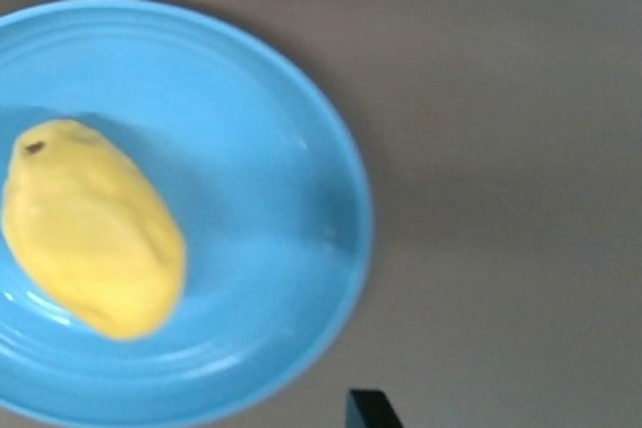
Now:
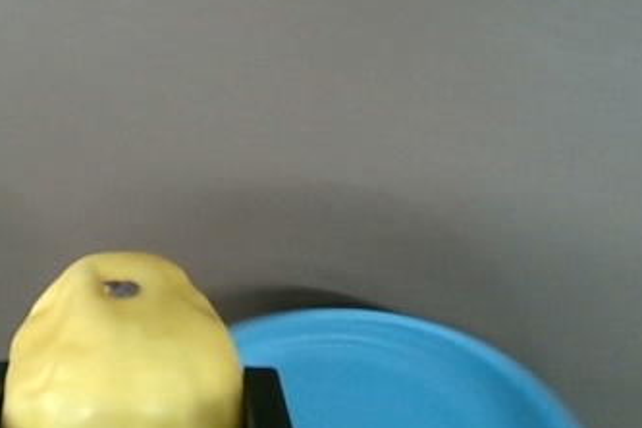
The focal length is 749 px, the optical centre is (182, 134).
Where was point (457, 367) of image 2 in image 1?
[204, 46]
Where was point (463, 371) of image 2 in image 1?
[211, 49]
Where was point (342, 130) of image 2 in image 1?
out of view
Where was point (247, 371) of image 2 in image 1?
on the gripper
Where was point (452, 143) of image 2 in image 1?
out of view
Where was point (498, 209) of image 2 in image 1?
out of view
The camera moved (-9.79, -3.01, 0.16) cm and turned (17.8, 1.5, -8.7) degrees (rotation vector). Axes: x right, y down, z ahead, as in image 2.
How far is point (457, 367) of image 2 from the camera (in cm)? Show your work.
Match in image 1: (204, 46)
Lens distortion: small
Without the rotation = (204, 46) rotated by (-17.8, -1.5, 8.7) degrees = (180, 283)
Shift in x = 180 - 457 = -277 px
Pixels from centre = 180 - 182 = -2 px
Depth = (focal length * move right - pixels from centre * move ahead) / shift = (749 * (-9.79) - (-2) * 0.16) / (-277) = (-7332.71 - (-0.32)) / (-277) = -7332.39 / (-277) = 26.5 cm
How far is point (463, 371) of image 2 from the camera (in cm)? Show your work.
Match in image 1: (211, 49)
Lens distortion: small
Without the rotation = (211, 49) rotated by (-17.8, -1.5, 8.7) degrees = (186, 287)
Shift in x = 186 - 463 = -277 px
Pixels from centre = 186 - 182 = 4 px
Depth = (focal length * move right - pixels from centre * move ahead) / shift = (749 * (-9.79) - 4 * 0.16) / (-277) = (-7332.71 - 0.64) / (-277) = -7333.35 / (-277) = 26.5 cm
